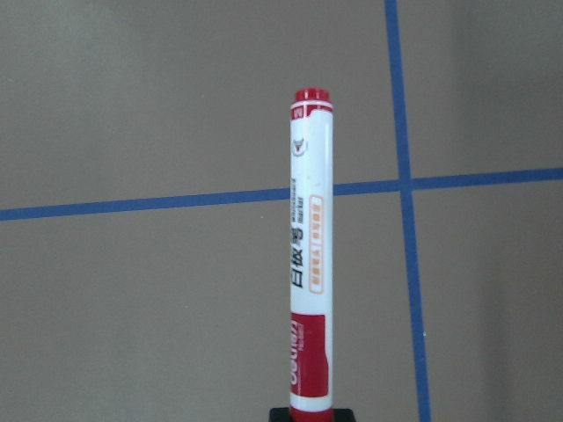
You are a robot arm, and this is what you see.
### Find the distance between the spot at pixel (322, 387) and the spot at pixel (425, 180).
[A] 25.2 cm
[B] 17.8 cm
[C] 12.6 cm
[A]

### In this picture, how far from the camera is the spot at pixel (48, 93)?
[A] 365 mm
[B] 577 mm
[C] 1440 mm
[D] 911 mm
[A]

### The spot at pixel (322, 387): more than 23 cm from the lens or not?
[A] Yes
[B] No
[B]

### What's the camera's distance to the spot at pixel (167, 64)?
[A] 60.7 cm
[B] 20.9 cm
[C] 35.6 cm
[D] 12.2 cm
[C]

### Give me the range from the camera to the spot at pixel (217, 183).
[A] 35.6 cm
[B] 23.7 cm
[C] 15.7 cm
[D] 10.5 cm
[A]

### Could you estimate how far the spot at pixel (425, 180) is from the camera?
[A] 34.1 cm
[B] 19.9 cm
[A]

